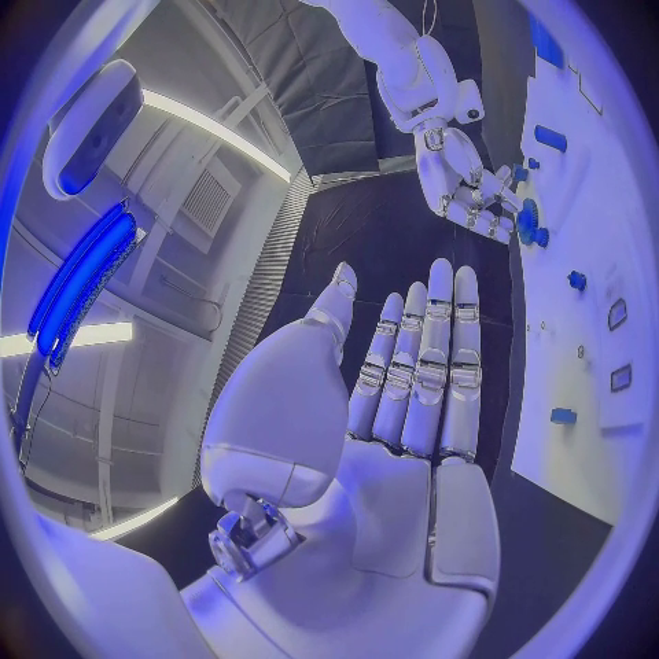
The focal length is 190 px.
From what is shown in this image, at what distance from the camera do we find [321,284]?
103.0 cm

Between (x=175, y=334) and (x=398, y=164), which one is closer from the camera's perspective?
(x=398, y=164)

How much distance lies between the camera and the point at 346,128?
0.90 m

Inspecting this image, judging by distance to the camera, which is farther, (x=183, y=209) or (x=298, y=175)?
(x=298, y=175)

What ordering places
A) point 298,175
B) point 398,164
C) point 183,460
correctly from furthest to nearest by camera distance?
point 298,175 > point 183,460 > point 398,164

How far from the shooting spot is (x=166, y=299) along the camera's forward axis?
1.37 m

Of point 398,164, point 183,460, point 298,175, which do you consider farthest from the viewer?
point 298,175

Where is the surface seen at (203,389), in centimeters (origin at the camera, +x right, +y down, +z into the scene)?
(-118.4, 42.0, 143.3)

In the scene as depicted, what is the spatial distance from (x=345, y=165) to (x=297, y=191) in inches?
25.62

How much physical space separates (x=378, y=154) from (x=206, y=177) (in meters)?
1.68

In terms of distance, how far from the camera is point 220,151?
4.749 feet

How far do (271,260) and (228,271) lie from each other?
60.2cm

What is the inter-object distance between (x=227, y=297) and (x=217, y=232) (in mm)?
671

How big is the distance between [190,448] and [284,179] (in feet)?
7.84

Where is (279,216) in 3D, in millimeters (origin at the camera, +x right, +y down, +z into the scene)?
(-515, -895, 1614)

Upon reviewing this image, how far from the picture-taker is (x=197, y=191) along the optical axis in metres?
1.36

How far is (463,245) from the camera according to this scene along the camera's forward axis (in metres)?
0.65

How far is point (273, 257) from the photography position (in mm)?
1437

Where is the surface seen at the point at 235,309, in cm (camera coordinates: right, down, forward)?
(-88.2, -16.4, 154.0)

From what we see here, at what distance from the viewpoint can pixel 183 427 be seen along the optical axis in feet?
4.49

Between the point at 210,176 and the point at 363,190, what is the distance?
1.61m

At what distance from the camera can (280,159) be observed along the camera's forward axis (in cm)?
201.4

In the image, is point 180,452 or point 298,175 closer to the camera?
point 180,452
